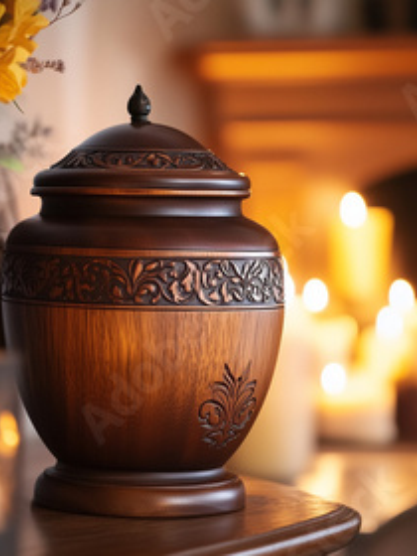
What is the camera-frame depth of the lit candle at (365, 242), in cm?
269.7
